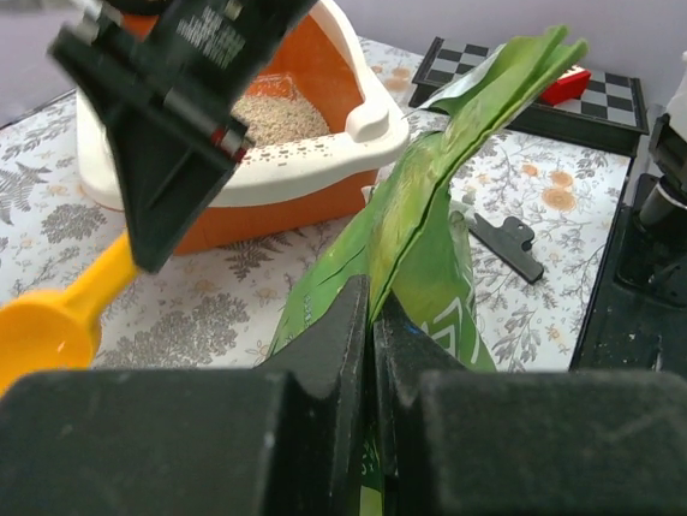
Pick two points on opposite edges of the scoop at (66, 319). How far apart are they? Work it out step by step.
Real size ≈ 4.8 cm
Edges: (49, 291), (91, 360)
Size in pixels = √((91 − 49)² + (360 − 291)²) = 81 px
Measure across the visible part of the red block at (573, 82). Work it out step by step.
Real size ≈ 6.5 cm
Edges: (551, 104), (586, 71)
Size in pixels = √((586 − 551)² + (104 − 71)²) = 48 px
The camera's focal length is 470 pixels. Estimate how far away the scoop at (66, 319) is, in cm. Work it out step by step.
Depth = focal length × real size / size in pixels = 470 × 4.8 / 81 = 27.9 cm
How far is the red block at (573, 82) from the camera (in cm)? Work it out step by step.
Depth = focal length × real size / size in pixels = 470 × 6.5 / 48 = 63.6 cm
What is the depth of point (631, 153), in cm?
62.5
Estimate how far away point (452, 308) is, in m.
0.170
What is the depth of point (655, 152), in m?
0.467
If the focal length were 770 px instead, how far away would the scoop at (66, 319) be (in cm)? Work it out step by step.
Depth = focal length × real size / size in pixels = 770 × 4.8 / 81 = 45.6 cm
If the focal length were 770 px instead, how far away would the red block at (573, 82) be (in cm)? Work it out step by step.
Depth = focal length × real size / size in pixels = 770 × 6.5 / 48 = 104.3 cm
